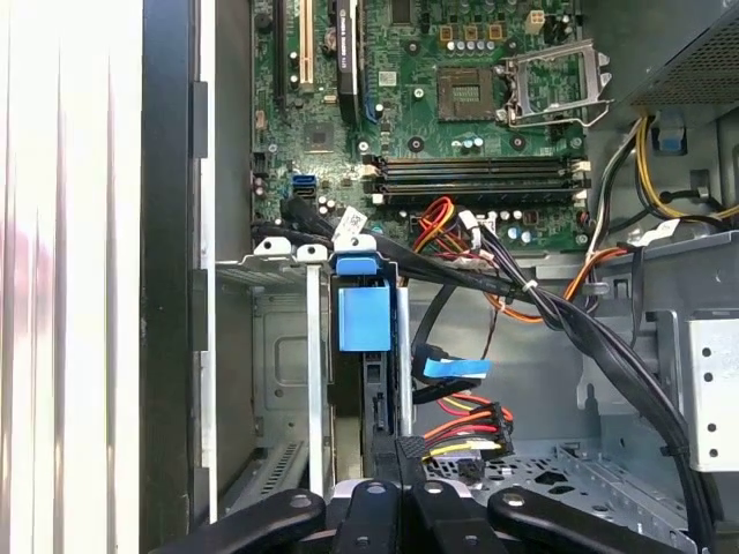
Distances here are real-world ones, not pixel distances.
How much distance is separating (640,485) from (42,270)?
441 millimetres

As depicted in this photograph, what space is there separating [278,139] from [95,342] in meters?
0.208

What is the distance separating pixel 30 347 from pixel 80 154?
0.154 m

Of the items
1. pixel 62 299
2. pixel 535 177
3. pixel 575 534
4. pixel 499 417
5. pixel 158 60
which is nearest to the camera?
pixel 575 534

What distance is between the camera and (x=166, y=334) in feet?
0.564

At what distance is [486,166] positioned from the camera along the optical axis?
1.076 feet

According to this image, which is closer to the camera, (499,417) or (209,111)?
(209,111)

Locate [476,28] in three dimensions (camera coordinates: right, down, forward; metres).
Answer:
(0.081, -0.188, 0.337)

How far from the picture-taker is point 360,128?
338 mm

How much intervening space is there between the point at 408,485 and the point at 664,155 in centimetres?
34.3

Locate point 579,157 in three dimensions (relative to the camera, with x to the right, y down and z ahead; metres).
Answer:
(0.153, -0.090, 0.328)

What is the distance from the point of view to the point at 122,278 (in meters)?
0.349

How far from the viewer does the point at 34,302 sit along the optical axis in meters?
0.348

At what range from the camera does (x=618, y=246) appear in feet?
1.022

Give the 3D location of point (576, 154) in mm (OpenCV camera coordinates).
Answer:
(154, -94, 335)

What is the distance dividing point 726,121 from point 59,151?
512mm

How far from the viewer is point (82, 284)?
34.9cm

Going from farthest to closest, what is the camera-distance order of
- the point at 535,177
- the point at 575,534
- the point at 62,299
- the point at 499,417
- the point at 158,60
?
the point at 62,299 → the point at 535,177 → the point at 499,417 → the point at 158,60 → the point at 575,534

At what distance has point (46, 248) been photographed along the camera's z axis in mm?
351

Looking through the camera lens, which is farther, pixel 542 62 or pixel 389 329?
pixel 542 62

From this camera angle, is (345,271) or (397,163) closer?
(345,271)

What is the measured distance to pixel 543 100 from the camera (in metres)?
0.336

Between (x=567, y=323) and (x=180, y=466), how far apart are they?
0.694 feet
